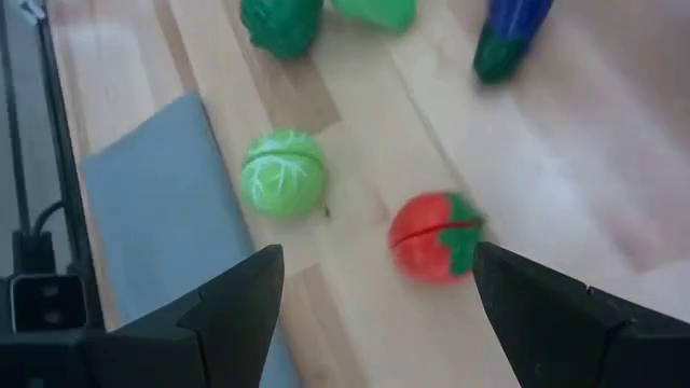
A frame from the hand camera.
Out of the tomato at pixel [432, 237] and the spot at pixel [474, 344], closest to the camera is the tomato at pixel [432, 237].
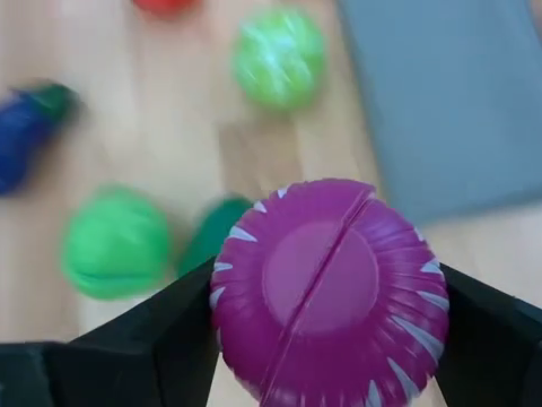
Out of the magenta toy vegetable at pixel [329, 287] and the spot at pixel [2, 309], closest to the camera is the magenta toy vegetable at pixel [329, 287].
